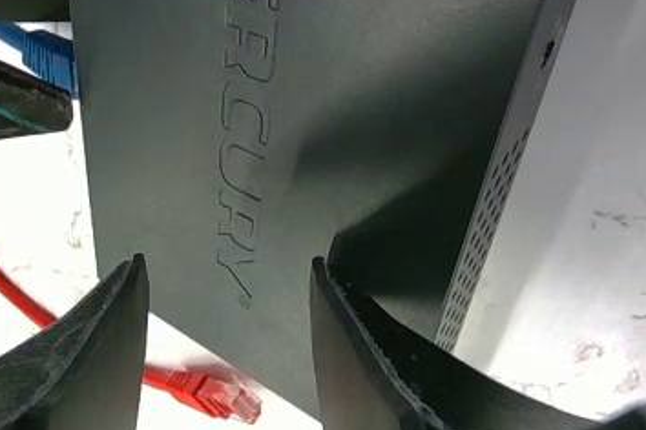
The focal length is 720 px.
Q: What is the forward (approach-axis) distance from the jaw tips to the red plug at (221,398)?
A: I'd say 1.7 centimetres.
